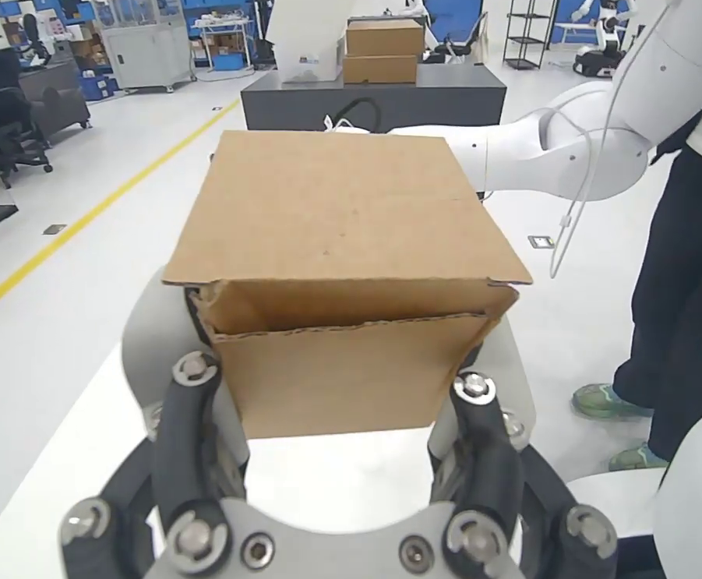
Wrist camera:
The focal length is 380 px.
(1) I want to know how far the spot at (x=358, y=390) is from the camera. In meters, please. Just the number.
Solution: 0.117
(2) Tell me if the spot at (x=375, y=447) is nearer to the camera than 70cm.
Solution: yes
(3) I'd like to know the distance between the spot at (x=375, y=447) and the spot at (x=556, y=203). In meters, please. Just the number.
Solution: 2.361
